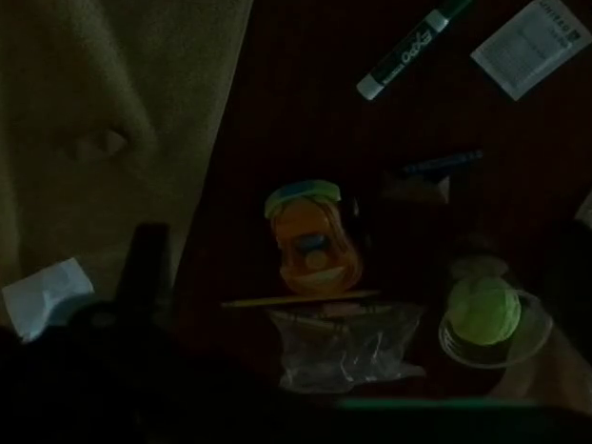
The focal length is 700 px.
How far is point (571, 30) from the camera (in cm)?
57.7
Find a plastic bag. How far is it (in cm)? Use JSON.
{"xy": [345, 337], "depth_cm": 74.0}
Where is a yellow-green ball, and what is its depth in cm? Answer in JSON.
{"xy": [484, 304], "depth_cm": 61.1}
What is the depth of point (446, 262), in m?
0.709
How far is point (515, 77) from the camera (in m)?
0.601
